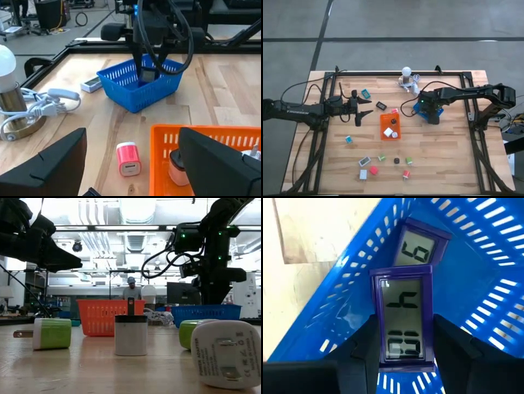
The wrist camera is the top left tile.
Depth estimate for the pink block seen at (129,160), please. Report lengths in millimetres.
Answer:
269 millimetres.
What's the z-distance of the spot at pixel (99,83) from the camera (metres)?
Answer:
0.488 metres.
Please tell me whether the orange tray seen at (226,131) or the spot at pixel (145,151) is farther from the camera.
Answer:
The spot at pixel (145,151).
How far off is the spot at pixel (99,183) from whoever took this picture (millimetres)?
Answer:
272 millimetres.
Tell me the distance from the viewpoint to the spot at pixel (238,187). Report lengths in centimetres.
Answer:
6.5 centimetres.
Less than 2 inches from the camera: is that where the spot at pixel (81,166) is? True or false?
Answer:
False.
